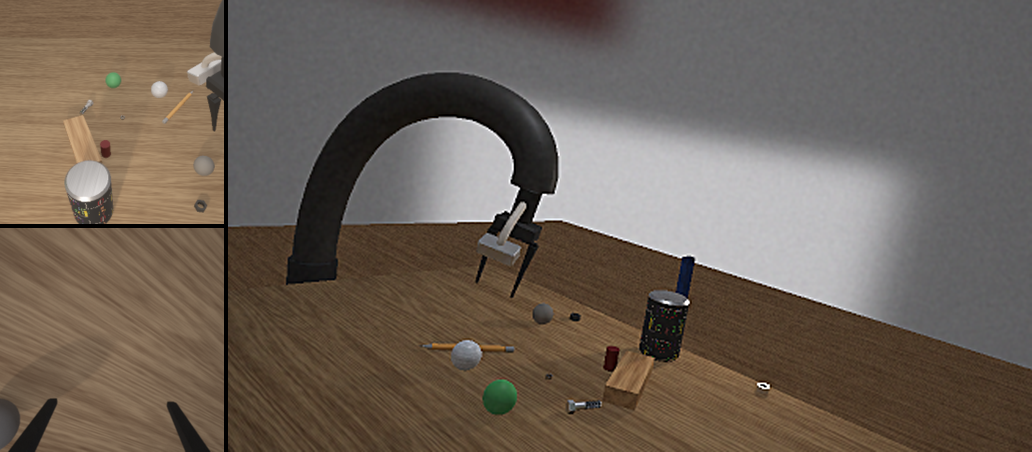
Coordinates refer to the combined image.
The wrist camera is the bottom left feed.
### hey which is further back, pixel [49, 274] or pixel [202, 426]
pixel [202, 426]

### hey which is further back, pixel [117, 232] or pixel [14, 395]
pixel [14, 395]

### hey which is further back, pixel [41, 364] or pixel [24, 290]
pixel [41, 364]

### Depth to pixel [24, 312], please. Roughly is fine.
13cm

